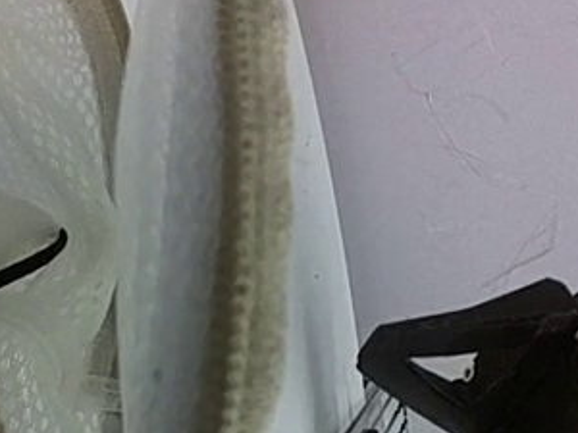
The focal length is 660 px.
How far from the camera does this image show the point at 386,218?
2.343 feet

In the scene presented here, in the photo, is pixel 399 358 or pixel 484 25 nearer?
pixel 399 358

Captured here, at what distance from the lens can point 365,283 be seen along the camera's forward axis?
2.401 feet

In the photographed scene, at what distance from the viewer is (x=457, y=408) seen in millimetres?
214

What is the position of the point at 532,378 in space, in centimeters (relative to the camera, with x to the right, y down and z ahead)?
(8.6, 5.3, 21.3)

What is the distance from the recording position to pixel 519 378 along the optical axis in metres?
0.21

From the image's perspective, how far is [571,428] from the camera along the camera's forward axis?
0.654 ft

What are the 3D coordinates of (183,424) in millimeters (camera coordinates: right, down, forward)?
(-10, 21, 64)

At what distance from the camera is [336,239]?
0.67m

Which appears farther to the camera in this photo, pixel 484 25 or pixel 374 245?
pixel 374 245

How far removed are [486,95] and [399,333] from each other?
1.729 feet

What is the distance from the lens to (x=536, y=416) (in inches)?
8.49

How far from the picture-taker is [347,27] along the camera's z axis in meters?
0.70

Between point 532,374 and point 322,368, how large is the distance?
15.35 inches

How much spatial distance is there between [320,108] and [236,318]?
2.196ft

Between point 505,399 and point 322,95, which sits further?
point 322,95

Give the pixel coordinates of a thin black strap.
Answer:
(18, 264)

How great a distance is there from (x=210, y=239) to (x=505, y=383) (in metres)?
0.17
